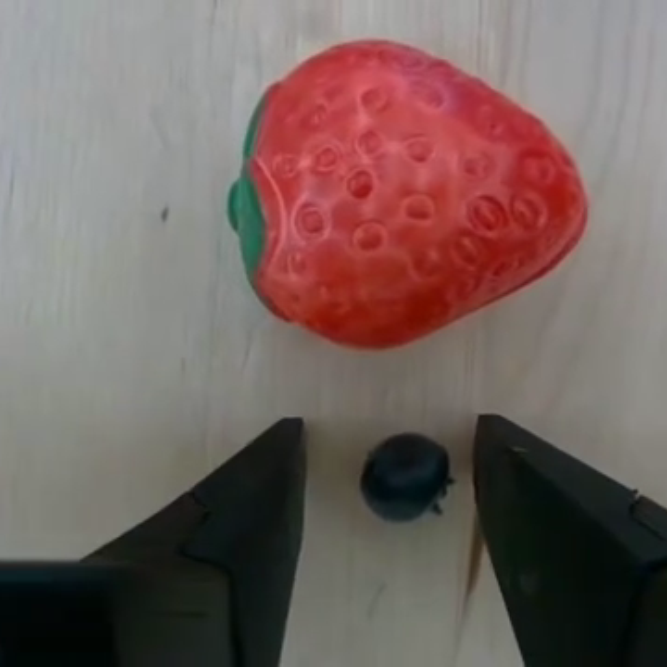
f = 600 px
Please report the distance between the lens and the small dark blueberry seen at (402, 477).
Approximately 4in.
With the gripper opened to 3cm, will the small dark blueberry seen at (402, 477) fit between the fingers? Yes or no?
yes
